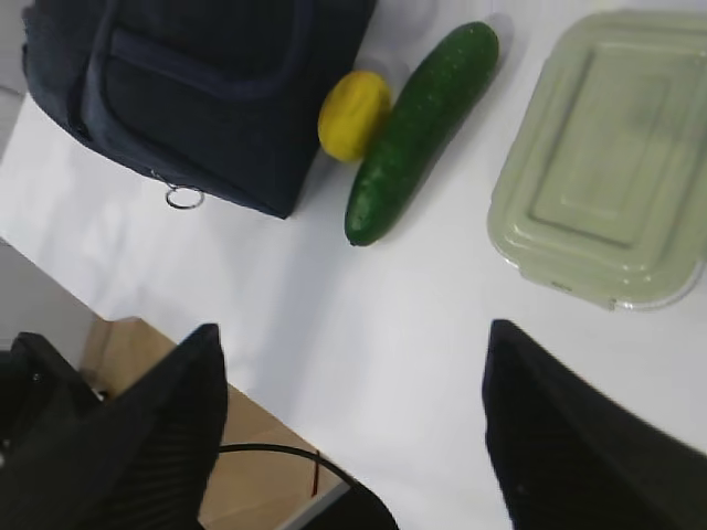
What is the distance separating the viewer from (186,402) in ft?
0.313

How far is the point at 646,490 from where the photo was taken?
0.203ft

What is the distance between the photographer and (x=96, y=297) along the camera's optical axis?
59.1 centimetres

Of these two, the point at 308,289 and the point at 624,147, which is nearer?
the point at 624,147

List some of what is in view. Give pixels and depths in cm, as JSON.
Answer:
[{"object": "cucumber", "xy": [421, 126], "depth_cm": 35.8}]

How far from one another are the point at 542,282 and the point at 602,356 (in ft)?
0.193

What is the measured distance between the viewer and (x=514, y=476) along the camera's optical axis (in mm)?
103

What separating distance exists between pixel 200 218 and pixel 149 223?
0.080m

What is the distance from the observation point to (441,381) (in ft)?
1.144

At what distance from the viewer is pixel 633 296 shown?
9.71 inches

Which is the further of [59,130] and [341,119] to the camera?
[59,130]

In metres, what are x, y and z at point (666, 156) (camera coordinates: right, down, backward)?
(0.142, -0.041, -0.250)

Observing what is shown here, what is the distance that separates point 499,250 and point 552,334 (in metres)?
0.068

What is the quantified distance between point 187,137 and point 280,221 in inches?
4.73

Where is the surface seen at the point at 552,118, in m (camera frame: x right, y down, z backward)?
(0.102, -0.066, -0.283)

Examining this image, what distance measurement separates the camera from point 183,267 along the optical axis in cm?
51.9

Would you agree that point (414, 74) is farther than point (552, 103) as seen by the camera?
Yes

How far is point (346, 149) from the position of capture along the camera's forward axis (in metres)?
0.397
